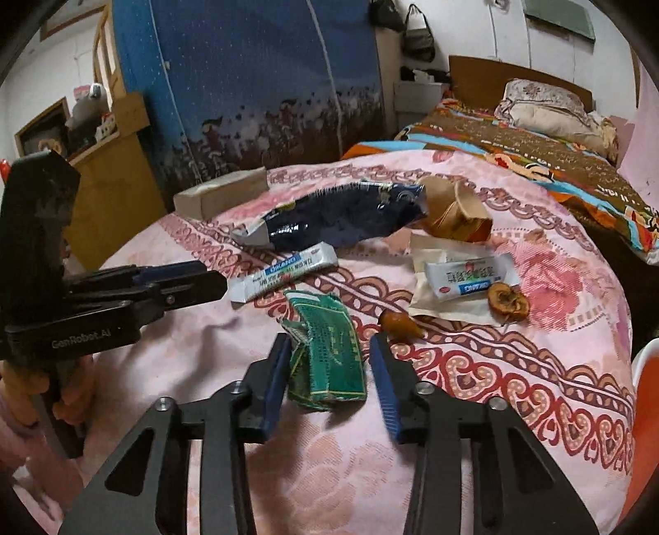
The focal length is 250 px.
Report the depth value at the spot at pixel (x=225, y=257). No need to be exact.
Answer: approximately 8 inches
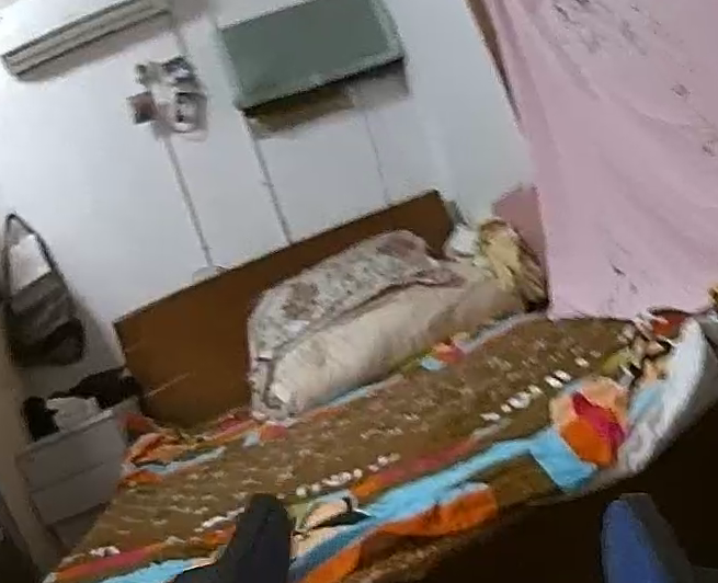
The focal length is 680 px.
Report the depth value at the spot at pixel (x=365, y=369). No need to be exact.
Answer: approximately 79 inches
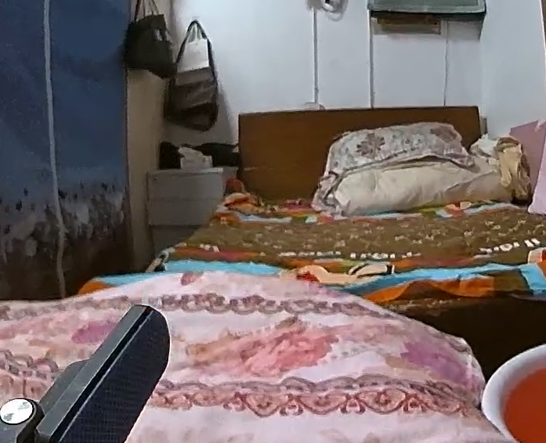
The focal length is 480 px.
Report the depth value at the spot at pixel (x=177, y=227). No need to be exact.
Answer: approximately 95 inches
